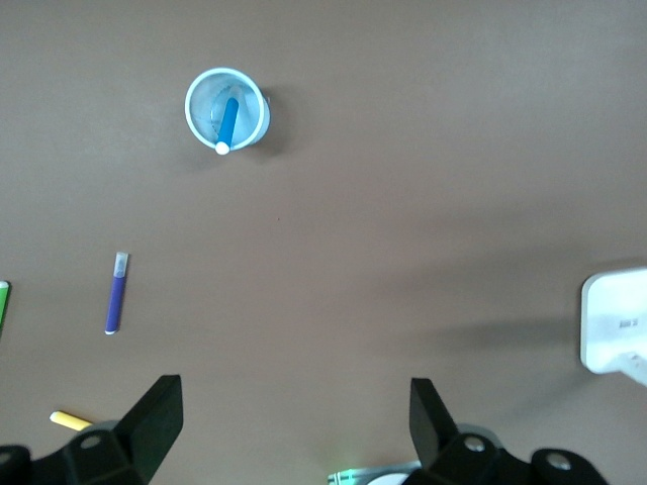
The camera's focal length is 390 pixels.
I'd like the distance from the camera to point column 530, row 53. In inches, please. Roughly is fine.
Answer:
~21in
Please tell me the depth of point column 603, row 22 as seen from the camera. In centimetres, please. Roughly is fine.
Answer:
~52cm
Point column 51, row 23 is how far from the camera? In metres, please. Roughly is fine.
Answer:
~0.50m
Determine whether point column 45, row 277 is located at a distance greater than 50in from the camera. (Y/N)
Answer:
N
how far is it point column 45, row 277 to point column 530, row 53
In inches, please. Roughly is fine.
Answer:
~30in
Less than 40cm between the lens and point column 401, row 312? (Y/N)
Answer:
N
